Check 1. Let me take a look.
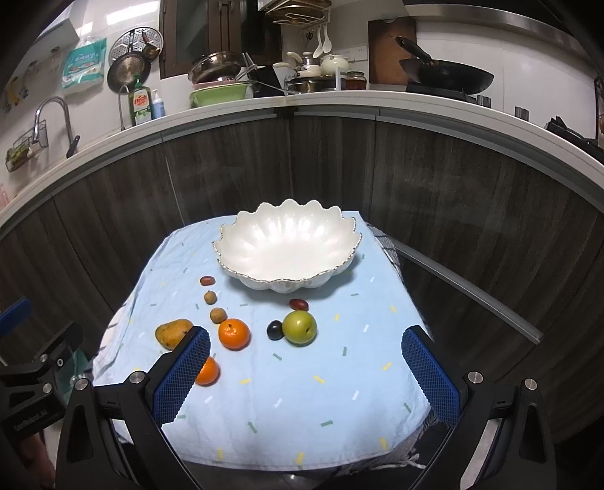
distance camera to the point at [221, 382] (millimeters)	271
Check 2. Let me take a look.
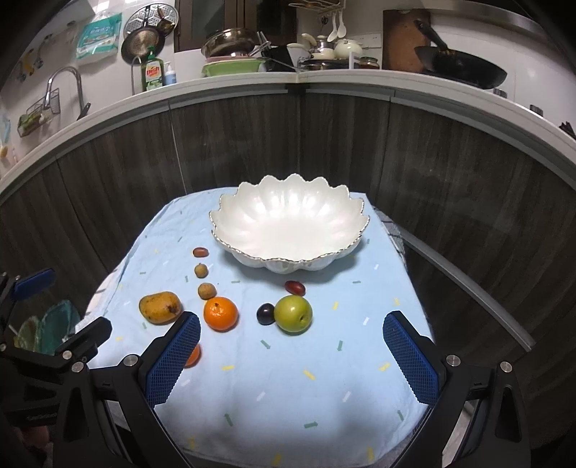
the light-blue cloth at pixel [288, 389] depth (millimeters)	216
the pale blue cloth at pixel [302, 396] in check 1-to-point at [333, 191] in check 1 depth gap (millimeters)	459
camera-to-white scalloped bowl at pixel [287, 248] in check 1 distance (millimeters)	505
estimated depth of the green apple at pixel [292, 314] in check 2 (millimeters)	257
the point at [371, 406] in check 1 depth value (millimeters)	236
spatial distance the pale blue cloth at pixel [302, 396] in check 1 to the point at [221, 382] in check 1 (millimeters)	112
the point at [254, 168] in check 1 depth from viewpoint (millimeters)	755
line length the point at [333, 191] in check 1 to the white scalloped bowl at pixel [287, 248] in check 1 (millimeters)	316
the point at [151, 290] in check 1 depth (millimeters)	413
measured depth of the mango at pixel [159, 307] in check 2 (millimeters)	265
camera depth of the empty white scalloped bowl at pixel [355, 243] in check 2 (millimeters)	313
